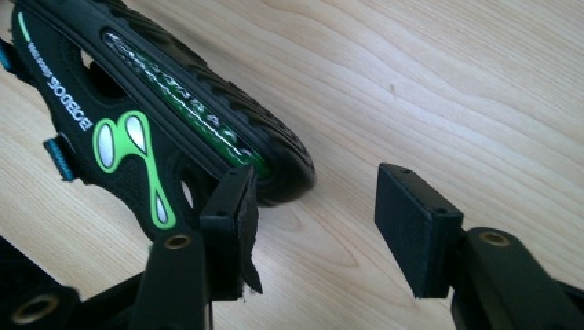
Depth estimate for the tipped sandal at column 138, row 124, please. (in mm) A rough figure will do. Number only. 127
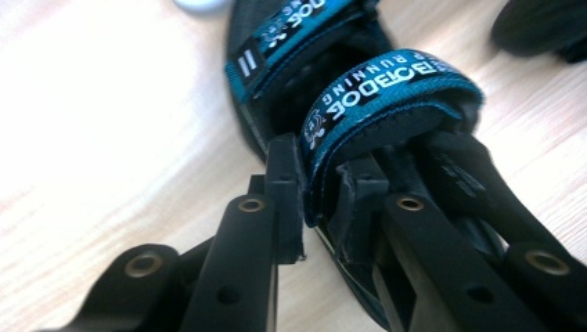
Depth estimate for point column 150, row 72, please. (in mm) A rough figure will do. Number only. 170
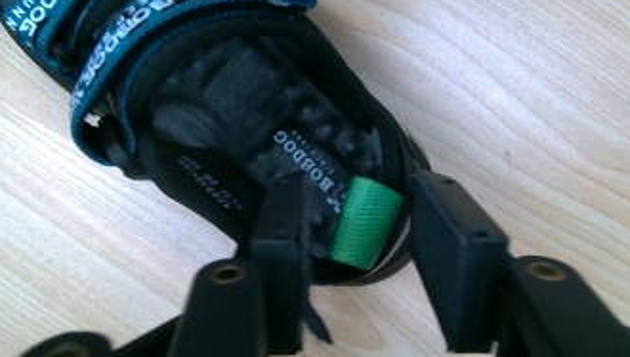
Depth estimate for point column 189, row 96, please. (in mm) A rough figure will do. Number only. 146
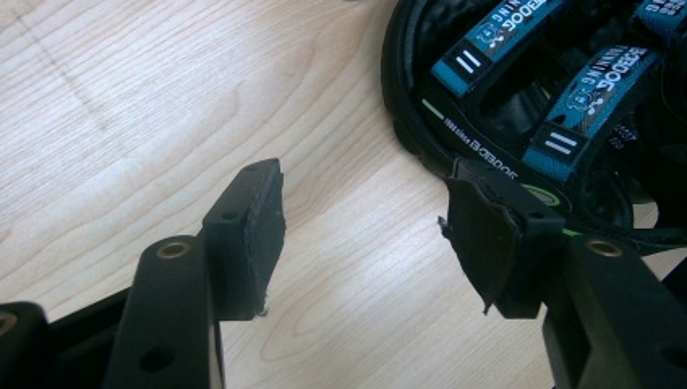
Depth estimate for the sandal at column 504, row 89, please. (in mm) A rough figure will do. Number only. 192
